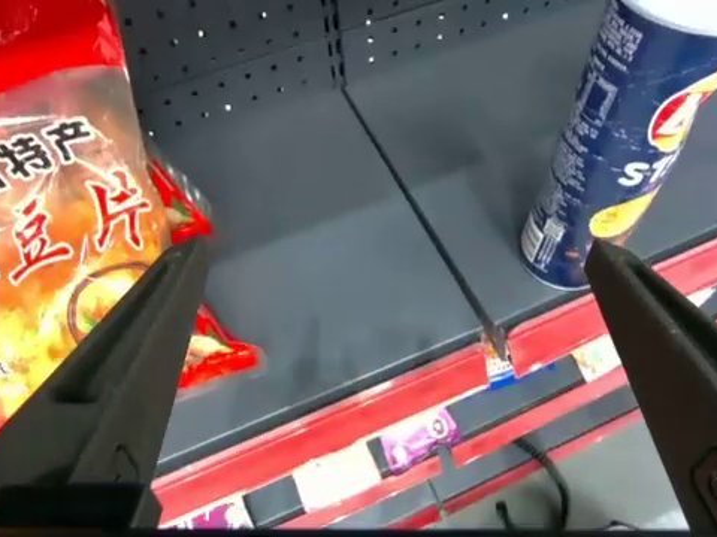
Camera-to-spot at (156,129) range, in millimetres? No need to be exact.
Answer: The estimated depth of the spot at (156,129) from the camera is 460 millimetres.
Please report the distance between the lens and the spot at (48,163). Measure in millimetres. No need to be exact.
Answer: Measured from the camera, the spot at (48,163) is 293 millimetres away.
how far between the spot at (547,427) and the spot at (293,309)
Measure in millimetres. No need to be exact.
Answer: From the spot at (547,427) to the spot at (293,309) it is 916 millimetres.
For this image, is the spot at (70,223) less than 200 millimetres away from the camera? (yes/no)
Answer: No
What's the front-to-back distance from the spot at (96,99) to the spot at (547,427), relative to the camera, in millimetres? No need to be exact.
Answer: Subtracting the depth of the spot at (96,99) from that of the spot at (547,427) gives 792 millimetres.
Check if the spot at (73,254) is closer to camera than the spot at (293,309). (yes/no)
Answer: Yes
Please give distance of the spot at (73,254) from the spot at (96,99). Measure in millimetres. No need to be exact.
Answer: The Euclidean distance from the spot at (73,254) to the spot at (96,99) measures 92 millimetres.
